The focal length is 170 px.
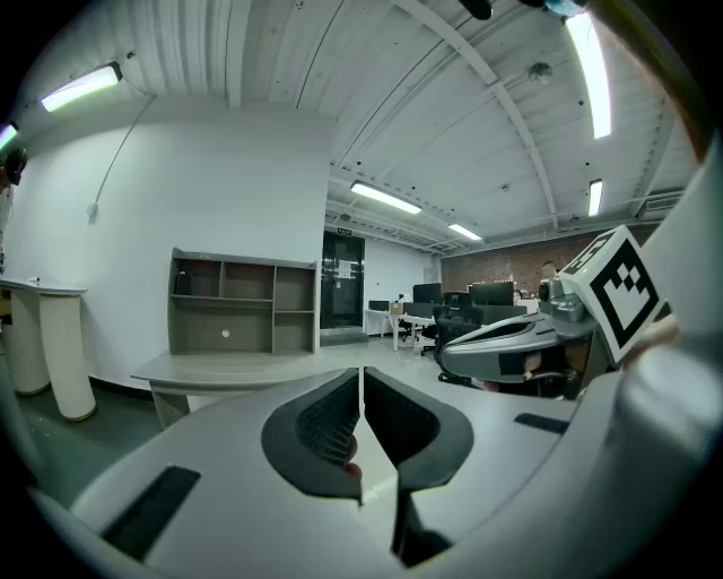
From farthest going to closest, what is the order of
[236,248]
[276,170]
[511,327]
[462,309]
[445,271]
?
[445,271]
[462,309]
[276,170]
[236,248]
[511,327]

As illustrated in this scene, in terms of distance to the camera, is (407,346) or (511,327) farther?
(407,346)

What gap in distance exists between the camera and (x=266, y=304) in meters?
1.02

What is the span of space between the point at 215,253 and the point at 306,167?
0.95 m

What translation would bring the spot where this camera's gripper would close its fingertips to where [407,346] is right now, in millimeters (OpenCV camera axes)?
(1055, 1255, 3496)

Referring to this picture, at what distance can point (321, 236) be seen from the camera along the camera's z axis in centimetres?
123.5

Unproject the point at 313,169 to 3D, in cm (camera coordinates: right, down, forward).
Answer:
(-37.8, -98.1, 121.7)

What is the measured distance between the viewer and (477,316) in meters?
1.41

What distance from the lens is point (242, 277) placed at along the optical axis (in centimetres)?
94.7

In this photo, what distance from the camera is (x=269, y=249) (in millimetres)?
1049

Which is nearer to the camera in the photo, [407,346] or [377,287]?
[407,346]

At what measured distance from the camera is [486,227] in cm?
371.1

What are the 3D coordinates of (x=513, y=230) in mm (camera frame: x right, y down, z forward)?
(4112, -1545, 3513)

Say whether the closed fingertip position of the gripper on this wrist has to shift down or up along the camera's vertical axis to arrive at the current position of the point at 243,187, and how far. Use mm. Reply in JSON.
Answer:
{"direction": "up", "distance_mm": 759}

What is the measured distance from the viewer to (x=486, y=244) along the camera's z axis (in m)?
4.49

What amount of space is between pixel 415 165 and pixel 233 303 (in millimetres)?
2658

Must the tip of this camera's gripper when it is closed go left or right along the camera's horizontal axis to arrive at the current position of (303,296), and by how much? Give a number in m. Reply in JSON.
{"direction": "left", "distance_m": 0.393}

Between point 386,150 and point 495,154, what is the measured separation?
4.745 ft

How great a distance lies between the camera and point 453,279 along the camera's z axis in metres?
5.53

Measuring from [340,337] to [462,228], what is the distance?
3.57 meters

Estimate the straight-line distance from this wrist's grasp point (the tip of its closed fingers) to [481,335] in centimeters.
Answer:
13.4

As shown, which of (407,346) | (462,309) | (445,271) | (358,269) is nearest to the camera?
(462,309)

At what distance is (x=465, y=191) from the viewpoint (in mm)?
2461

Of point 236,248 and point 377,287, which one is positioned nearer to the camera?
point 236,248

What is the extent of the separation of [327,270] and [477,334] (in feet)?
13.35

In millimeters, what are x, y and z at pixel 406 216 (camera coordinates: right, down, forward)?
(1045, -1599, 3583)

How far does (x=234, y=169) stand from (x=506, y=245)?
5977mm
